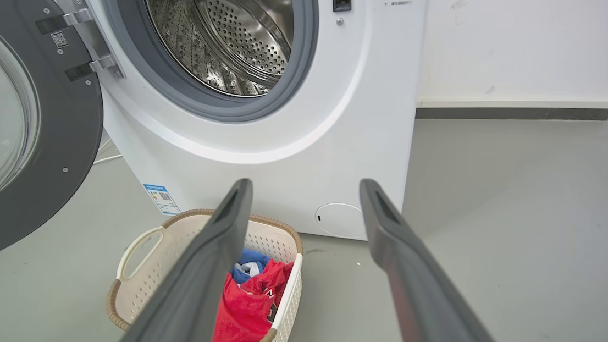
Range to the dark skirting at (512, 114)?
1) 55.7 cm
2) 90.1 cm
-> 2
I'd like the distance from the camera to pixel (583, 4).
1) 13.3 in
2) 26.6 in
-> 2
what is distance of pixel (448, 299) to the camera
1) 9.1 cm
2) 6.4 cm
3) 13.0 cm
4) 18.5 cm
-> 2
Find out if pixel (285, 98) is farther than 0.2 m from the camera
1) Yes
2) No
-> 1
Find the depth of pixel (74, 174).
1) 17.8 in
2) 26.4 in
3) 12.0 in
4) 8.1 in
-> 1
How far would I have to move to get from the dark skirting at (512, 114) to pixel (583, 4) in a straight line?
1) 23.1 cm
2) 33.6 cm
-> 2
